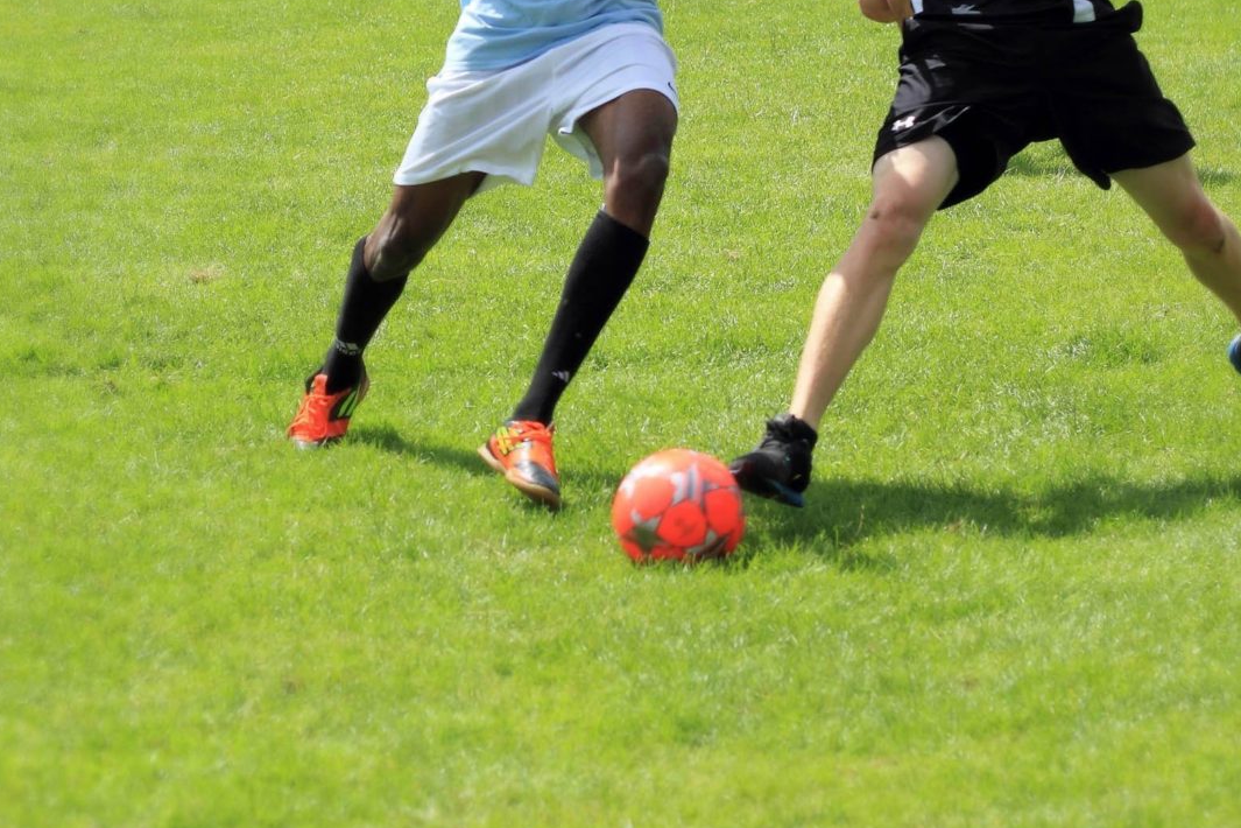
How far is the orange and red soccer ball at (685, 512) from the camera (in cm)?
582.0
